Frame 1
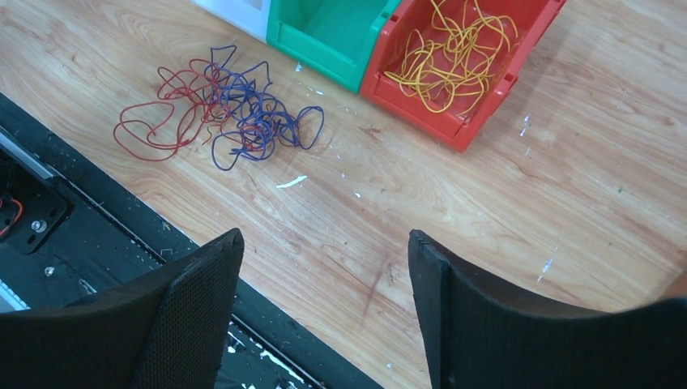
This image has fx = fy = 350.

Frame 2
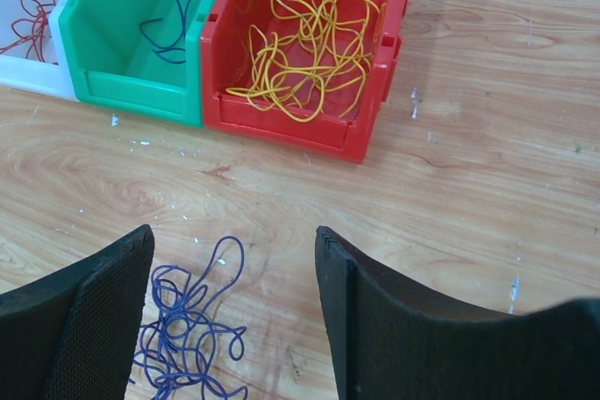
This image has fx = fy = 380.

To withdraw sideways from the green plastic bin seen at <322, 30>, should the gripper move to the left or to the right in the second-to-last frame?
right

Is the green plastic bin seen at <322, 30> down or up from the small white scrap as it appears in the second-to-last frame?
up

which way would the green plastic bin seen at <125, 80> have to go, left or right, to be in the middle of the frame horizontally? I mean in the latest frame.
right

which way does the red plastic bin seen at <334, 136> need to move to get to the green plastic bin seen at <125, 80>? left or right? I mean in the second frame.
left

